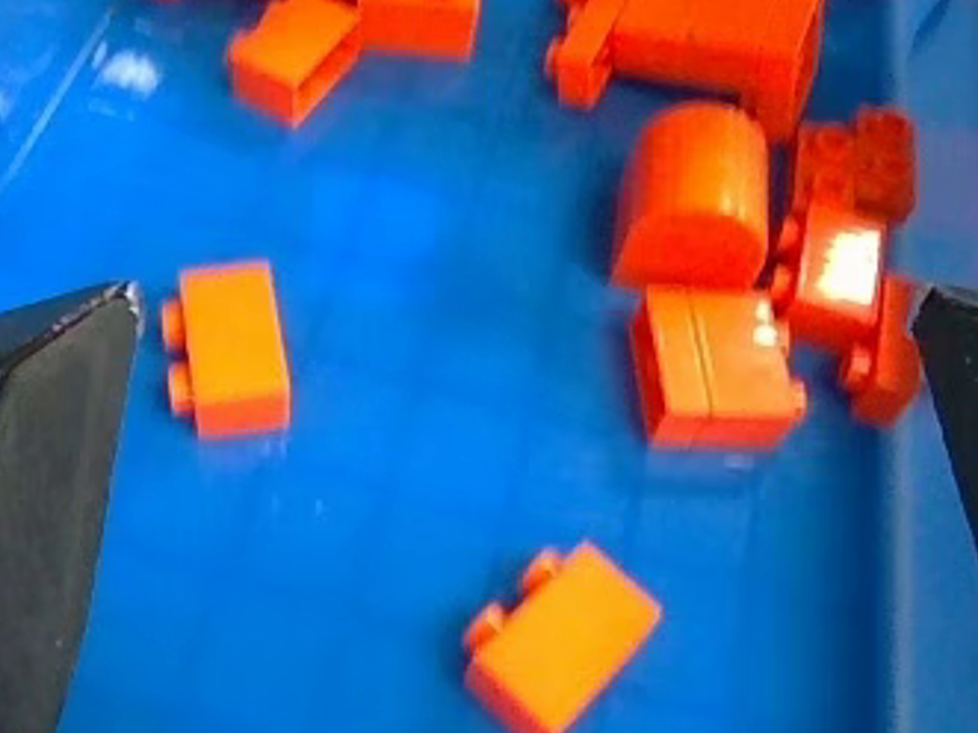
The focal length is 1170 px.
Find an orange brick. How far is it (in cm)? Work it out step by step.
Location: (542, 660)
Endpoints: (487, 709), (623, 573)
Span in the image = sqrt((623 - 487)^2 + (709 - 573)^2) = 192 px
Real span: about 3.2 cm
Distance = focal length * real span / span in the image = 1170 * 3.2 / 192 = 19.5 cm
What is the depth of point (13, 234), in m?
0.247
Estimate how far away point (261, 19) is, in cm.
29.4
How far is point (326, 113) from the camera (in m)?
0.277
